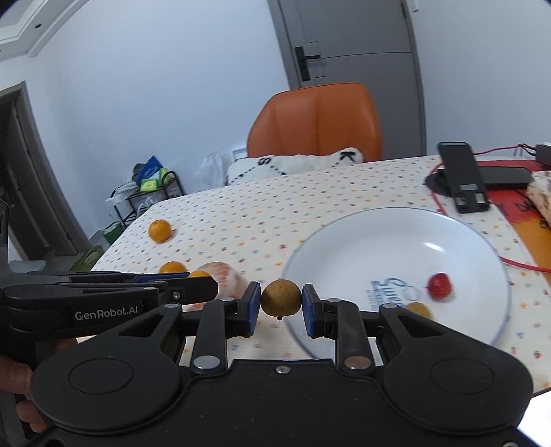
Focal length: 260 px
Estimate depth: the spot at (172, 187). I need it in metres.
1.870m

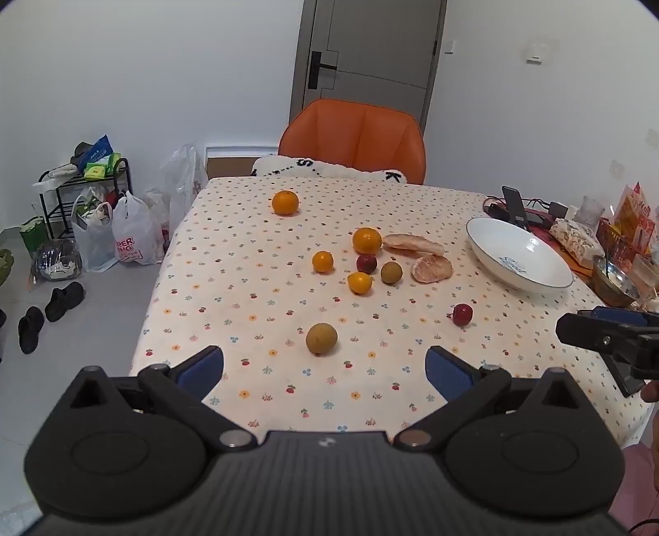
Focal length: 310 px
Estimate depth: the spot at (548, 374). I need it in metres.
0.078m

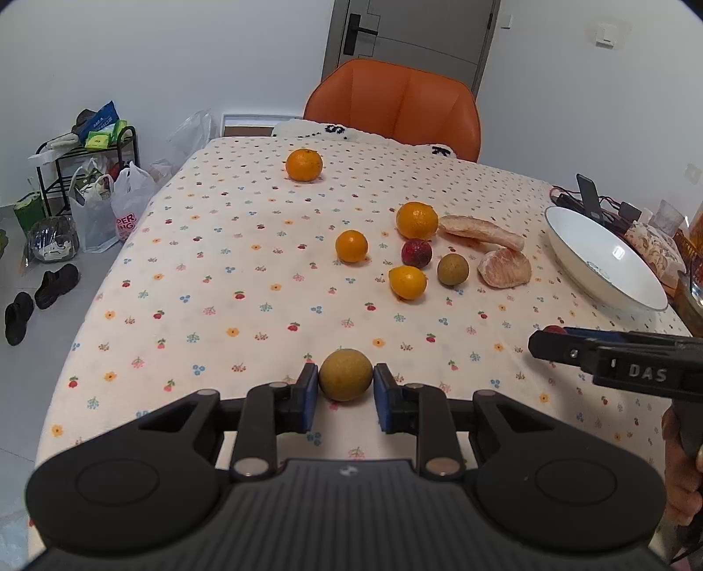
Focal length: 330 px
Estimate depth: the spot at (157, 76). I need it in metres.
1.186m

